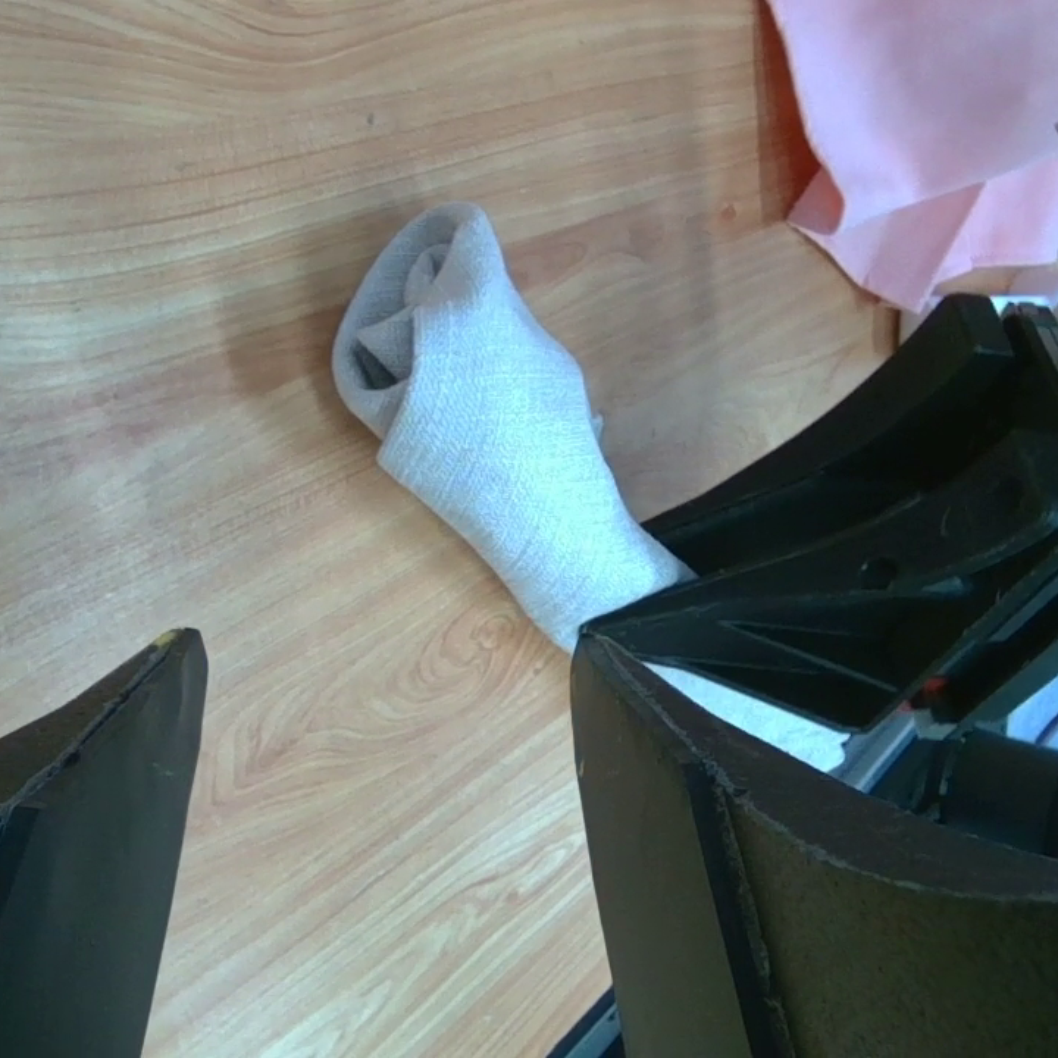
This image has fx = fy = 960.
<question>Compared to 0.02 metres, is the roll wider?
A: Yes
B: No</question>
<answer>A: Yes</answer>
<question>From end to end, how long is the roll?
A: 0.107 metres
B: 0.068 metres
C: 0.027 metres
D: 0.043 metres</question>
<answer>A: 0.107 metres</answer>
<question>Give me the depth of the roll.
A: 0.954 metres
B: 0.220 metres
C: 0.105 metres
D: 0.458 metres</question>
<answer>B: 0.220 metres</answer>
